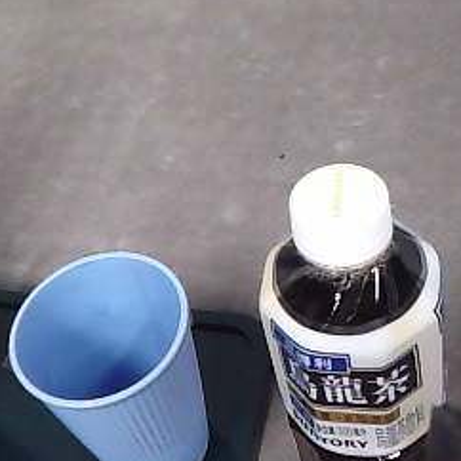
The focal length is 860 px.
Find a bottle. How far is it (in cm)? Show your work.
Location: (349, 300)
Opposite edges: (272, 363), (442, 359)
Apparent size = sqrt((442 - 272)**2 + (363 - 359)**2) = 170 px
Physical size ~ 5.6 cm
Depth = focal length * physical size / apparent size = 860 * 5.6 / 170 = 28.3 cm
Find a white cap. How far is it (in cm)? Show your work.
Location: (340, 202)
Opposite edges: (340, 164), (340, 267)
Apparent size = 267 - 164 = 103 px
Physical size ~ 3.2 cm
Depth = focal length * physical size / apparent size = 860 * 3.2 / 103 = 26.7 cm
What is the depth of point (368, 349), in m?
0.273
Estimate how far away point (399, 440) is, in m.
0.313
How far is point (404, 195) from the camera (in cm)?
52.0
